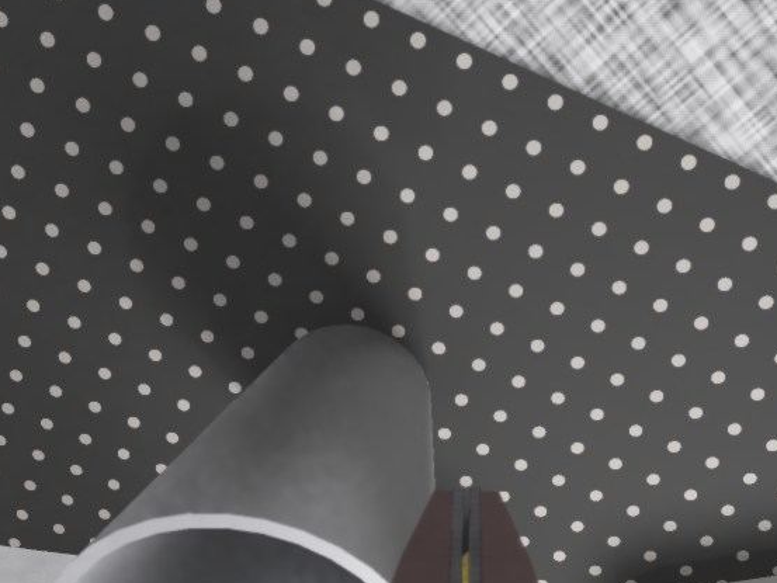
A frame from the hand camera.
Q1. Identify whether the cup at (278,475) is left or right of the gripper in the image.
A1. Left.

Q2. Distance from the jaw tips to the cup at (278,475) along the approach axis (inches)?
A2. 0.5 inches.

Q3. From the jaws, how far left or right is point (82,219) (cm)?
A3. Left by 12.6 centimeters.

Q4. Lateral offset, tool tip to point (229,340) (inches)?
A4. Left by 3.2 inches.

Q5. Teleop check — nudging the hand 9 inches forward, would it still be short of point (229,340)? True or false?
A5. False.

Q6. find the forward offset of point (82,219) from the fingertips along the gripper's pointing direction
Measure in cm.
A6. 10.8 centimeters.

